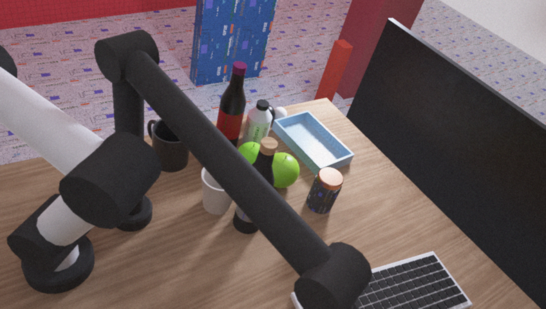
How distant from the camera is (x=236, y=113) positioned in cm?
92.8

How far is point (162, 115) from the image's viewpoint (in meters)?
0.513

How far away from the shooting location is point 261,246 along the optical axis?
0.825 metres

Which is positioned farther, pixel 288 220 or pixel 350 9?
pixel 350 9

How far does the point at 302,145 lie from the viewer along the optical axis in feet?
3.557

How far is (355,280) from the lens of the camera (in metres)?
0.414

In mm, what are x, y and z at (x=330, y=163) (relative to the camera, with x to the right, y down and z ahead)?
(144, 22, 1011)

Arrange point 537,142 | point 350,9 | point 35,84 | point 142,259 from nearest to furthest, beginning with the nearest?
point 142,259
point 537,142
point 35,84
point 350,9

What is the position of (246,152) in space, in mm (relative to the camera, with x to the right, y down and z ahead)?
(-62, -5, 932)

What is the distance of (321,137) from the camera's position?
112.6cm

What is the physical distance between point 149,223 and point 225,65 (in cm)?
207.0

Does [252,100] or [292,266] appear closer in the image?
[292,266]

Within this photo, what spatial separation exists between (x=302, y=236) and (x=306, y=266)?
0.031m

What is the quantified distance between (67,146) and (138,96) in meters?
0.136

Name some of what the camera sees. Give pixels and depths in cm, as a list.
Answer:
- mug (166, 150): 86.9 cm
- bottle (257, 123): 97.3 cm
- tray (312, 141): 110.3 cm
- jar (324, 190): 86.8 cm

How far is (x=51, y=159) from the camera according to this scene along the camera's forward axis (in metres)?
0.512

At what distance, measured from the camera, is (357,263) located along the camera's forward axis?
1.394ft

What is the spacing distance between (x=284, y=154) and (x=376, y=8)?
1.983m
